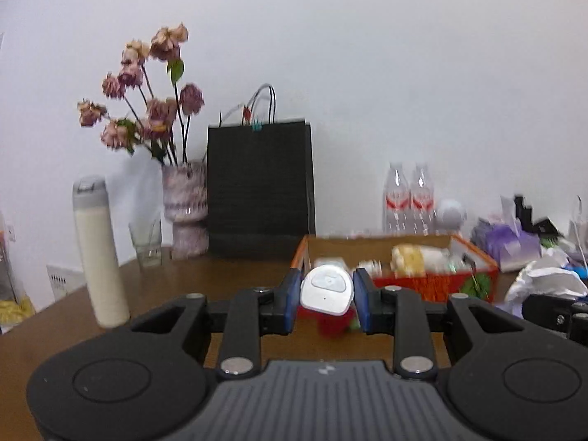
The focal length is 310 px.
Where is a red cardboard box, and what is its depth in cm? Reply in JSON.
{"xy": [437, 285], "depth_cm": 42.3}
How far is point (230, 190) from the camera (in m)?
0.704
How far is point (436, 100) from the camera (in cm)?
74.6
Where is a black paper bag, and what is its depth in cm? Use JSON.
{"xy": [260, 188], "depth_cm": 69.5}
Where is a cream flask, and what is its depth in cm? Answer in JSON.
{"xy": [99, 254], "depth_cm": 35.2}
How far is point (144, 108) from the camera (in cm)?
80.0
